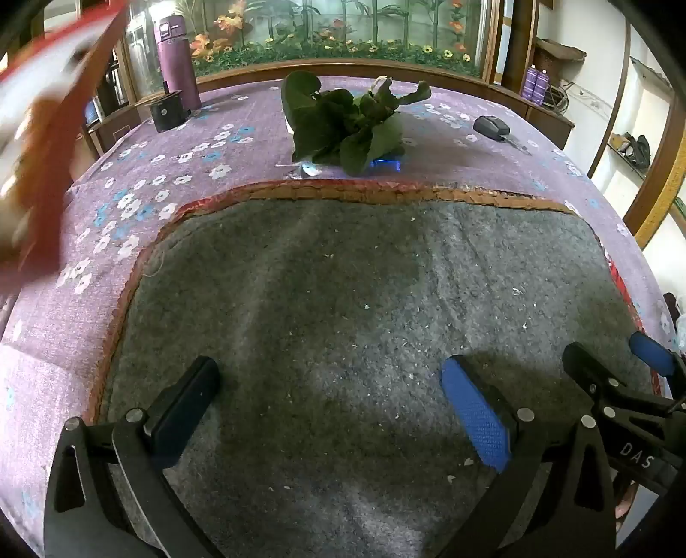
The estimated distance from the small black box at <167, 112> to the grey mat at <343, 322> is 45.8 cm.
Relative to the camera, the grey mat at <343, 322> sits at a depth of 12.6 cm.
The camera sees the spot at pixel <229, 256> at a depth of 14.7 cm.
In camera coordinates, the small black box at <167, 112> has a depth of 31.7 cm.
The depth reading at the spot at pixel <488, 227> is 16.5 cm.
